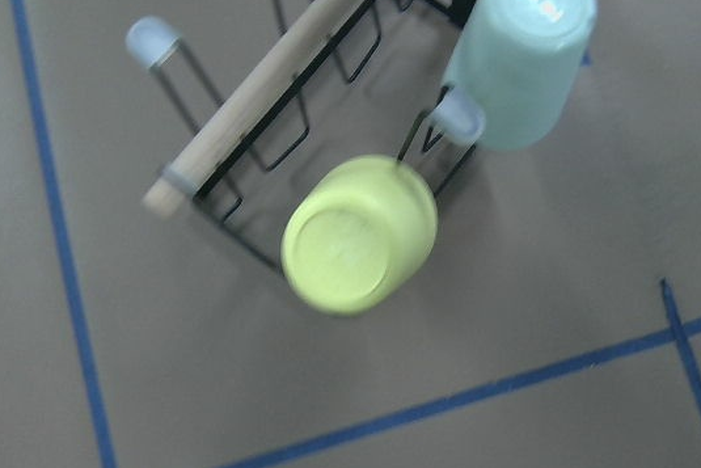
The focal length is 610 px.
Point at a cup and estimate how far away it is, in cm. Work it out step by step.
Location: (360, 234)
Opposite edges: (313, 190), (404, 280)
Apparent size = √((404 - 313)² + (280 - 190)²) = 128 px
Real size ≈ 6.4 cm
Distance = focal length · real size / apparent size = 610 · 6.4 / 128 = 30.5 cm
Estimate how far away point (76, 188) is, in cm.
44.4
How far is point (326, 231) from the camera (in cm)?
28.7
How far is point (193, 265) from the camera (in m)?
0.43
